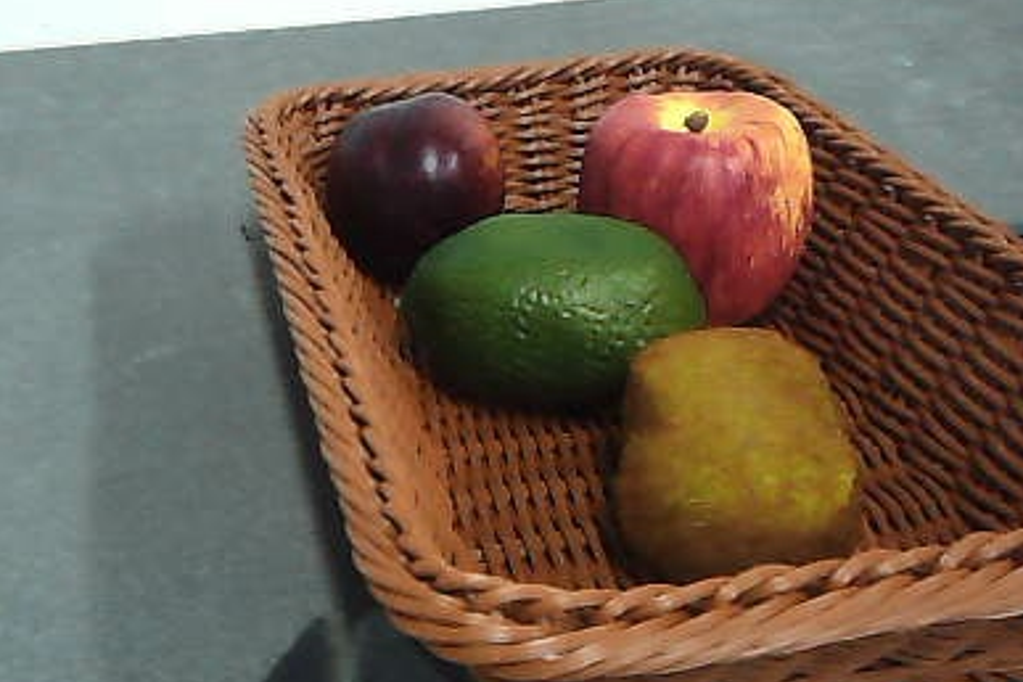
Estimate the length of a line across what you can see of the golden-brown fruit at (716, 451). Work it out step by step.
Real size ≈ 5.1 cm
Opposite edges: (617, 464), (850, 435)
Size in pixels = √((850 - 617)² + (464 - 435)²) = 235 px
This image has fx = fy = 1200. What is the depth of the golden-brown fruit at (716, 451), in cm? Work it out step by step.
Depth = focal length × real size / size in pixels = 1200 × 5.1 / 235 = 26.0 cm
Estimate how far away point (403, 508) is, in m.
0.228
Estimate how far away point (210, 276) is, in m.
0.450
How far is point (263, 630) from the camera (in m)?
0.294
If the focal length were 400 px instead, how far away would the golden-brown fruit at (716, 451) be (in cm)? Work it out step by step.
Depth = focal length × real size / size in pixels = 400 × 5.1 / 235 = 8.7 cm
